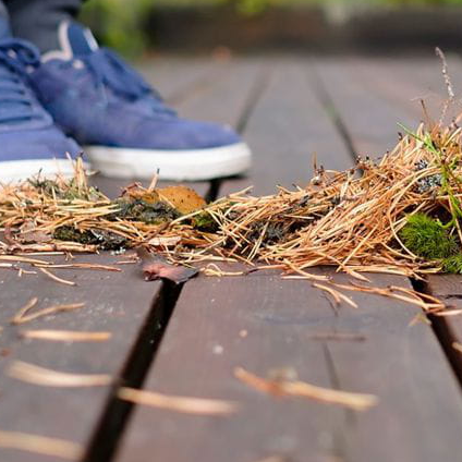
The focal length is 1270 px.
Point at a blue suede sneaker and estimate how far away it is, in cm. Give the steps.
Pixel: (128, 117)
Edges: (43, 62), (236, 173)
Apparent size = √((236 − 43)² + (173 − 62)²) = 223 px
Physical size ≈ 22.6 cm
Distance from the camera = focal length × physical size ÷ apparent size = 1270 × 22.6 ÷ 223 = 128.7 cm
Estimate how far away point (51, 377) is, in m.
0.798
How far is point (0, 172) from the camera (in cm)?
114.9
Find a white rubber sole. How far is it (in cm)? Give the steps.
Pixel: (171, 162)
Edges: (93, 162), (250, 162)
Apparent size = 250 − 93 = 157 px
Physical size ≈ 15.6 cm
Distance from the camera = focal length × physical size ÷ apparent size = 1270 × 15.6 ÷ 157 = 126.2 cm
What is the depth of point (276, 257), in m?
0.981
